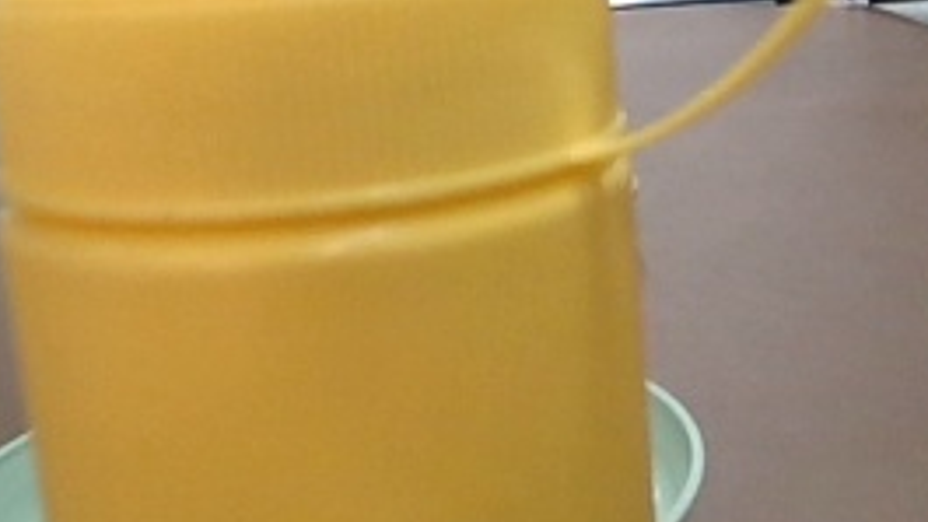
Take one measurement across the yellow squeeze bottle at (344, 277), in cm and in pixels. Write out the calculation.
Physical size ≈ 5.6 cm
Opposite edges: (16, 305), (634, 254)
Size in the image = √((634 − 16)² + (305 − 254)²) = 620 px
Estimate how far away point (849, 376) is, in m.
0.463
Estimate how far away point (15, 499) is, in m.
0.363
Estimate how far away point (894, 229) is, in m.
0.643
